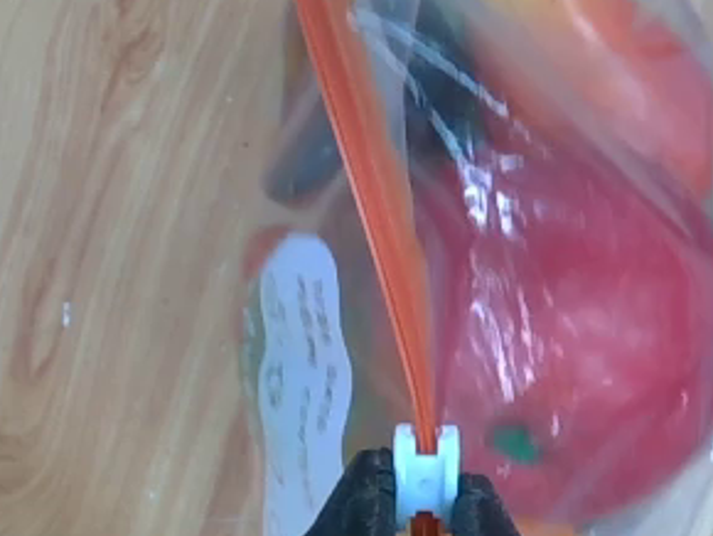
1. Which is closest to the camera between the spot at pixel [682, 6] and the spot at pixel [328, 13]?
spot at pixel [328, 13]
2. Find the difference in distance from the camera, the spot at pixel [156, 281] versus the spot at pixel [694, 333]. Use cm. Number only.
21.2
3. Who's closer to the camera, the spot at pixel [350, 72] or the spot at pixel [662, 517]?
spot at pixel [350, 72]
